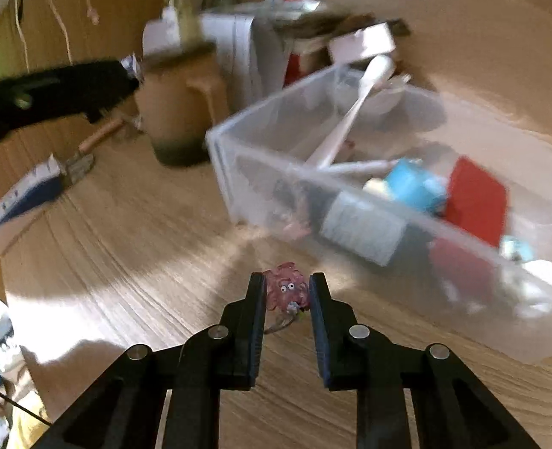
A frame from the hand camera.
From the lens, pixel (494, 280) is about 86 mm away.
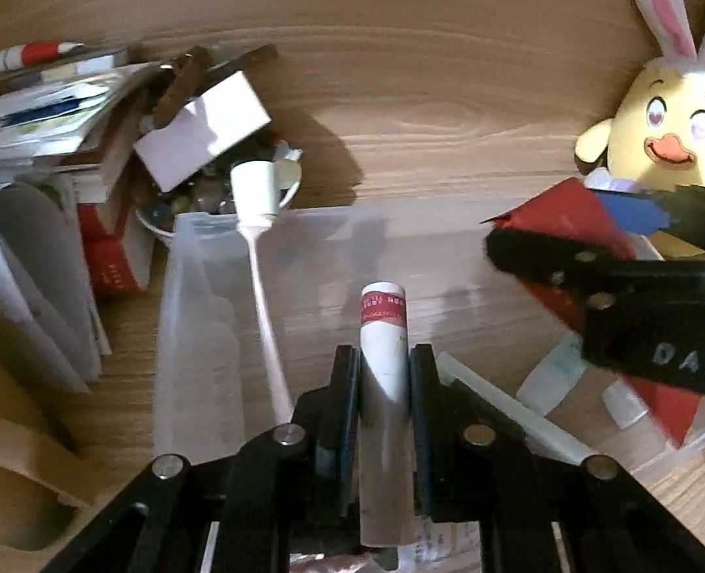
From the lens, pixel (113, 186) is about 187 mm away.
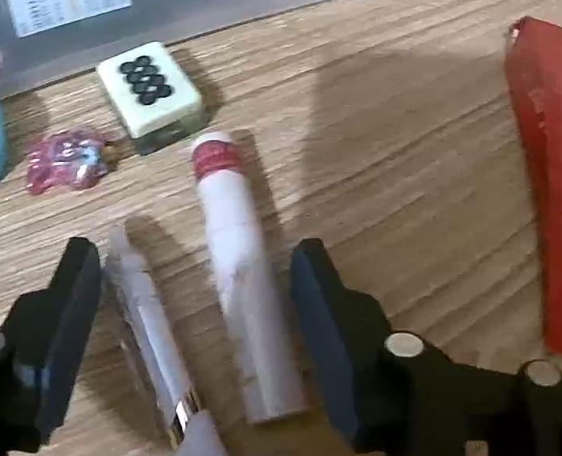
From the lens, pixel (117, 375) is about 120 mm away.
